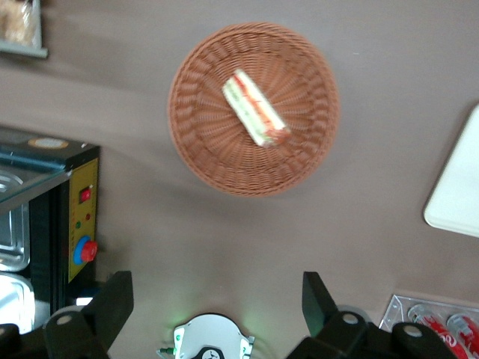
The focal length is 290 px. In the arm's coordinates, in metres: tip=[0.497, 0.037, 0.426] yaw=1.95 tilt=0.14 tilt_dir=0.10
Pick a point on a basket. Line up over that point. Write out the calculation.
Basket: at (293, 75)
Where the gripper would land: (241, 147)
Error right in the image ~ 0.095 m
Error up in the image ~ 0.130 m
Image right, in the arm's axes = (cos(yaw), sin(yaw)) = (cos(1.95), sin(1.95)) = (-0.370, 0.929)
Image up, in the arm's axes = (-sin(yaw), cos(yaw)) = (-0.929, -0.370)
Move = error right * image right + error up * image up = 0.095 * (-0.370, 0.929) + 0.130 * (-0.929, -0.370) = (-0.156, 0.040) m
Goal = tip + move = (0.497, 0.037) + (-0.156, 0.040) = (0.341, 0.077) m
Length of the move = sqrt((-0.156)**2 + 0.040**2) = 0.161 m
Lined up before moving (within 0.02 m)? 0.161 >= 0.02, so no
